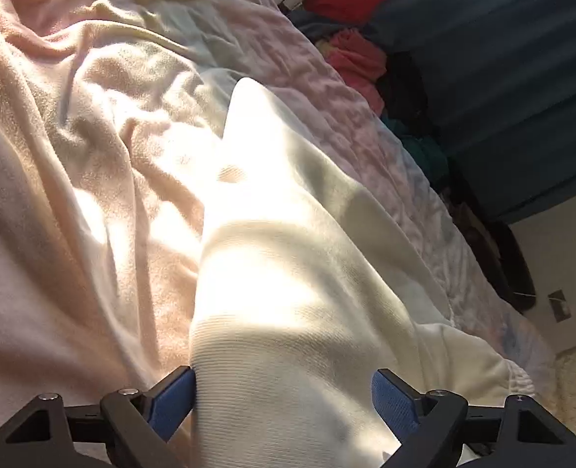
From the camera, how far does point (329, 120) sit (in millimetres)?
496

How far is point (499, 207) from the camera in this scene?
192.4 cm

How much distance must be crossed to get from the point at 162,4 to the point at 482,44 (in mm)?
1566

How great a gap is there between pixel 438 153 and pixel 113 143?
4.285 ft

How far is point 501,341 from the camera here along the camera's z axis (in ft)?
2.783

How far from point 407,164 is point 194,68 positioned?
1.551ft

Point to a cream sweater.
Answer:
(283, 289)

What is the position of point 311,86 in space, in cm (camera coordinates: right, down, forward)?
(3.3, -20.9, 48.8)

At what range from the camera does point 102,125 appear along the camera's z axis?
0.178m

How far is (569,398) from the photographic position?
105.8cm

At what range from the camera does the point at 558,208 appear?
69.30 inches

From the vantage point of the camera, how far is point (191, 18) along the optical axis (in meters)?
0.331

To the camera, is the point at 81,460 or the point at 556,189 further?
the point at 556,189

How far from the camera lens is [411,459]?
62 mm

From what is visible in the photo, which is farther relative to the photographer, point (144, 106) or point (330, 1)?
point (330, 1)

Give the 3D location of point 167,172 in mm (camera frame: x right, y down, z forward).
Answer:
(-70, -37, 206)

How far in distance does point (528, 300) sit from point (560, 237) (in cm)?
47.1

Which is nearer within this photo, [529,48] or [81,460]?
[81,460]
